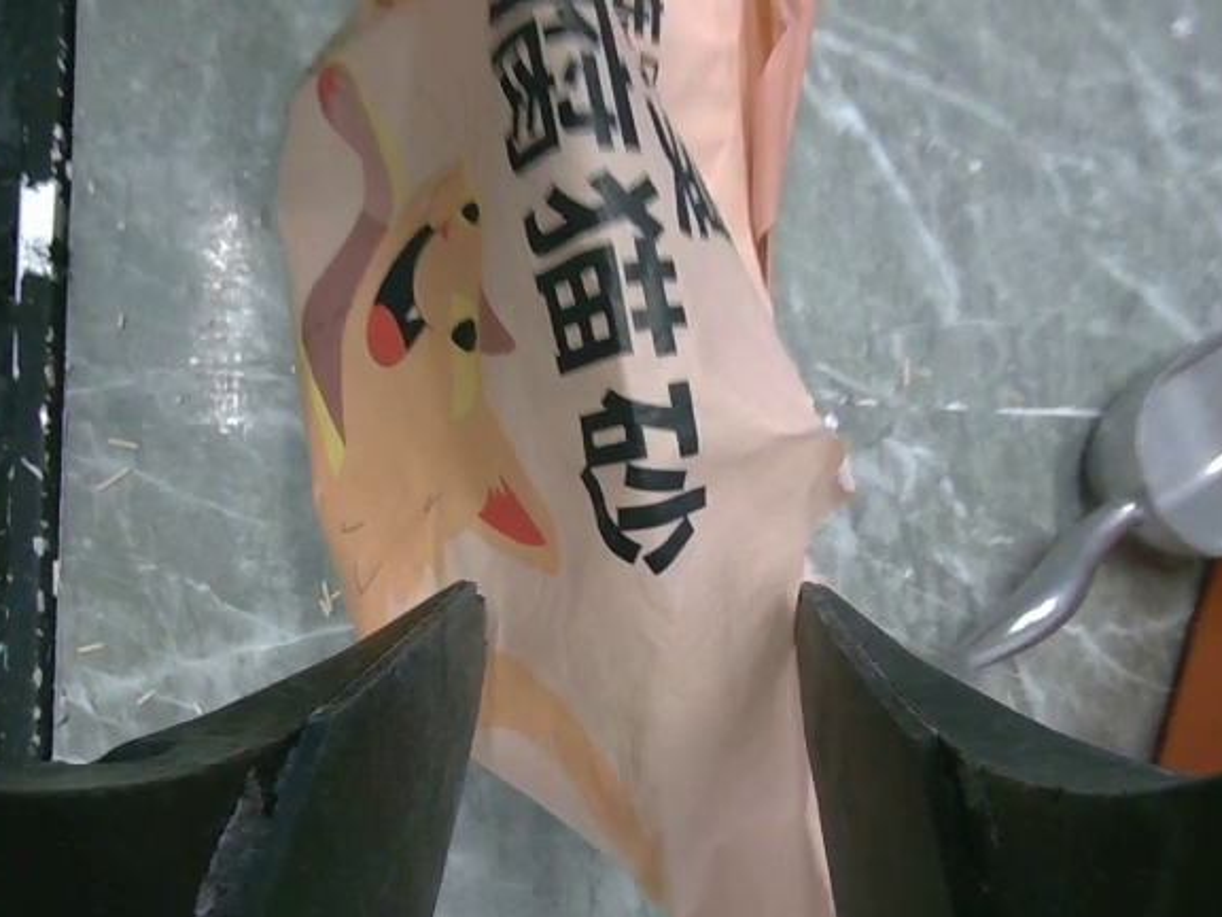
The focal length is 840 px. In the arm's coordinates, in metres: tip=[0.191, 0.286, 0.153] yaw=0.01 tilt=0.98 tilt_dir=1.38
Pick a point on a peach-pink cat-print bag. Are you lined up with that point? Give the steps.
Peach-pink cat-print bag: pixel (563, 419)
Where the gripper would land if it went straight down: (637, 608)
Offset right in the image ≈ -0.016 m
Offset up in the image ≈ 0.031 m
Image right, in the arm's axes = (cos(yaw), sin(yaw)) = (cos(0.01), sin(0.01)) = (1.000, 0.010)
Image up, in the arm's axes = (-sin(yaw), cos(yaw)) = (-0.010, 1.000)
Move = offset right × image right + offset up × image up = -0.016 × (1.000, 0.010) + 0.031 × (-0.010, 1.000) = (-0.016, 0.031) m
Target = tip + move = (0.191, 0.286) + (-0.016, 0.031) = (0.175, 0.317) m
Length of the move = √((-0.016)² + 0.031²) = 0.035 m
Lined up (within 0.02 m)? 0.035 ≥ 0.02, so no
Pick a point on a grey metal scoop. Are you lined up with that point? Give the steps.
Grey metal scoop: pixel (1206, 451)
Where the gripper would land if it went straight down: (637, 608)
Offset right in the image ≈ 0.292 m
Offset up in the image ≈ 0.058 m
Image right, in the arm's axes = (cos(yaw), sin(yaw)) = (cos(0.01), sin(0.01)) = (1.000, 0.010)
Image up, in the arm's axes = (-sin(yaw), cos(yaw)) = (-0.010, 1.000)
Move = offset right × image right + offset up × image up = 0.292 × (1.000, 0.010) + 0.058 × (-0.010, 1.000) = (0.291, 0.061) m
Target = tip + move = (0.191, 0.286) + (0.291, 0.061) = (0.482, 0.347) m
Length of the move = √(0.291² + 0.061²) = 0.297 m
Lined up (within 0.02 m)? 0.297 ≥ 0.02, so no
